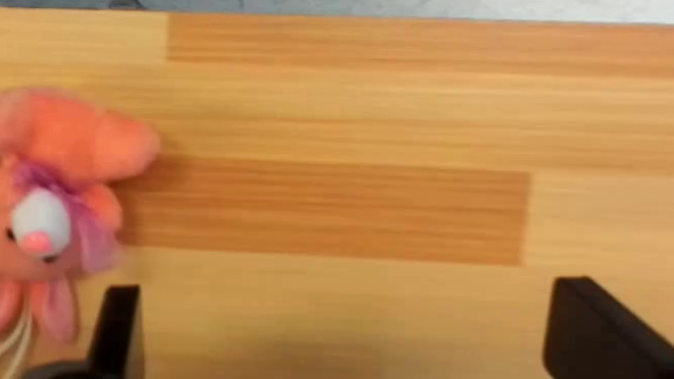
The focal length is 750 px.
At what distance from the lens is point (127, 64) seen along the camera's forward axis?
0.802 feet

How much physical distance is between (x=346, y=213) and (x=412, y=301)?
3.6 centimetres

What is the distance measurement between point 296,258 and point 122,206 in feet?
0.20

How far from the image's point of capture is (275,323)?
24.7 centimetres

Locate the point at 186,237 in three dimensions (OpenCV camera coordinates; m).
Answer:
(-0.050, 0.016, 0.244)

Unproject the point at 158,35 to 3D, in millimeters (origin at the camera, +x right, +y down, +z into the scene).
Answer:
(-59, -51, 245)

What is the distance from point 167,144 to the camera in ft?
0.81

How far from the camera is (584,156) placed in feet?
0.83

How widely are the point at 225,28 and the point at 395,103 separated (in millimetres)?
60

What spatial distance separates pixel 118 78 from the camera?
24.4 centimetres

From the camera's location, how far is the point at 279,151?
0.25m

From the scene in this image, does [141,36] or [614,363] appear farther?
[141,36]

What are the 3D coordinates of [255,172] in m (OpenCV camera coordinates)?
(-0.027, -0.006, 0.247)

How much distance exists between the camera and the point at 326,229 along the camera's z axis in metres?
0.25

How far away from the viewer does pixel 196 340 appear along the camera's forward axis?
9.70 inches

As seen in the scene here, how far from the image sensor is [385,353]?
0.25 meters

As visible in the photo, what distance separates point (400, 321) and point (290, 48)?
0.10 metres

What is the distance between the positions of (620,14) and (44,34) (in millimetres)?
802

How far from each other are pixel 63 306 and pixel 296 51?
116 millimetres

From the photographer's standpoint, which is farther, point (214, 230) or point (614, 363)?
point (214, 230)

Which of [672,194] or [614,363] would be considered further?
[672,194]
